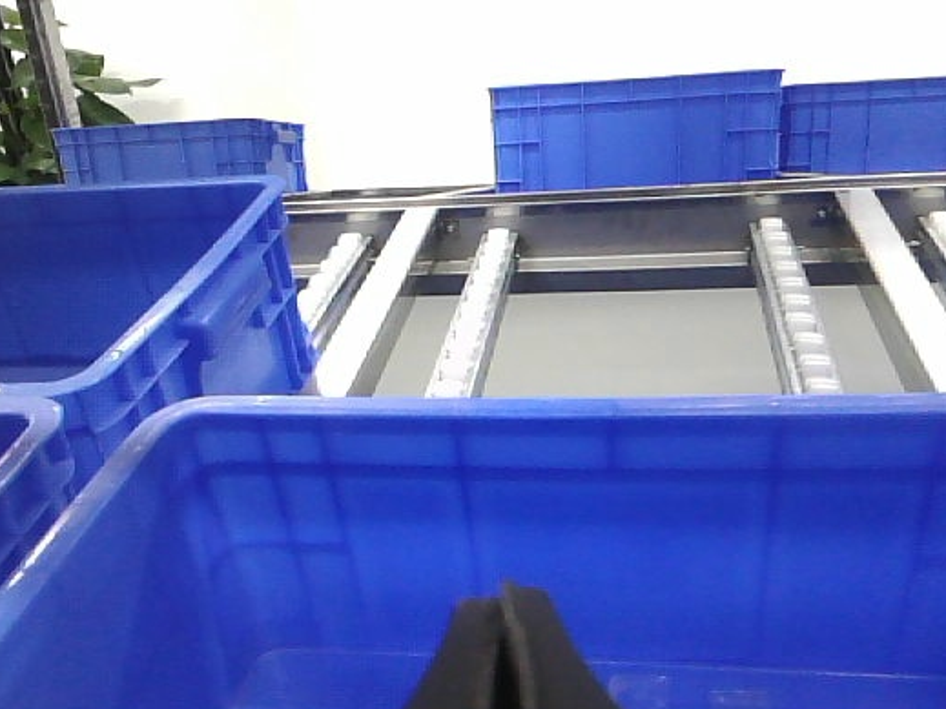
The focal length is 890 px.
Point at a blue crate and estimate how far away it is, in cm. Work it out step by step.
Position in the image: (675, 128)
Endpoints: (496, 142), (778, 123)
Size in the image = sqrt((778 - 496)**2 + (142 - 123)**2) = 283 px
Physical size ~ 37.9 cm
Distance = focal length * physical size / size in the image = 890 * 37.9 / 283 = 119.2 cm
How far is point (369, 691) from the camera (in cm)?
45.6
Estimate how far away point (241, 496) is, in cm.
42.7
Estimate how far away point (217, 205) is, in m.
0.68
